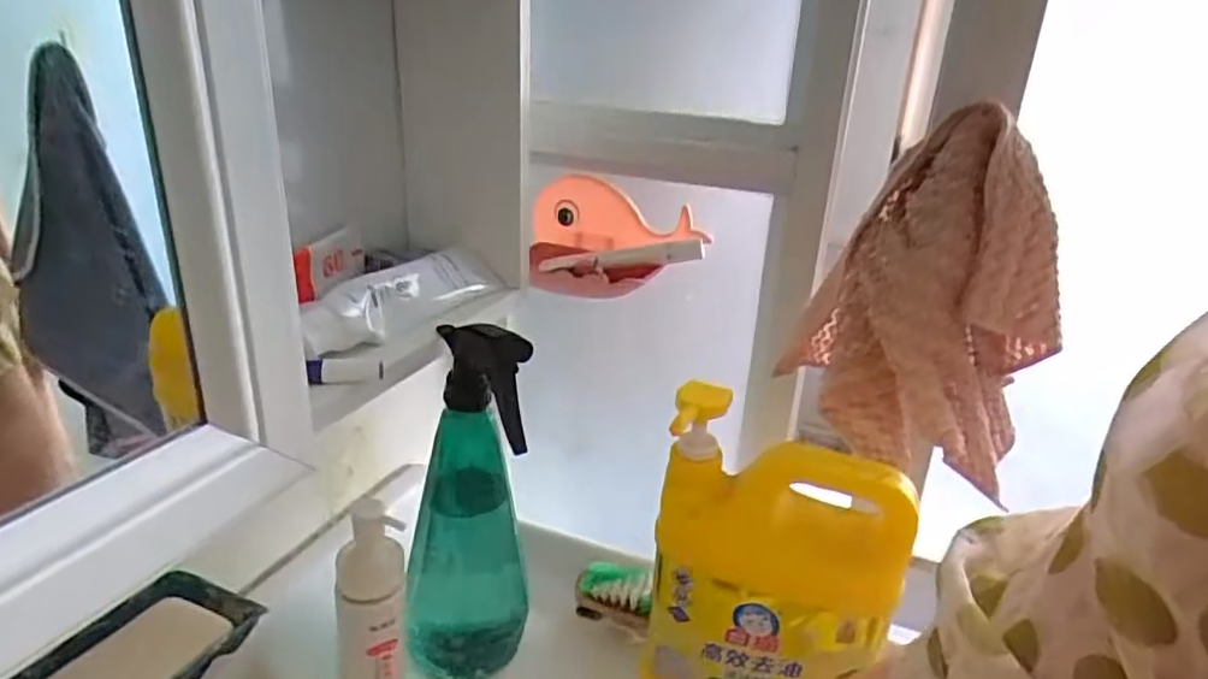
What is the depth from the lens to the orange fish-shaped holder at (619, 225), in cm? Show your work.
Opposite edges: (532, 210), (712, 241)
True size parallel to the image plane ≈ 15.3 cm
Size in the image = √((712 − 532)² + (241 − 210)²) = 183 px
Focal length ≈ 720 px
Depth = focal length × true size ÷ size in the image = 720 × 15.3 ÷ 183 = 60.2 cm
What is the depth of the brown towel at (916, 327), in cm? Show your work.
Opposite edges: (1008, 108), (869, 458)
True size parallel to the image plane ≈ 24.8 cm
Size in the image = √((1008 − 869)² + (458 − 108)²) = 377 px
Depth = focal length × true size ÷ size in the image = 720 × 24.8 ÷ 377 = 47.4 cm
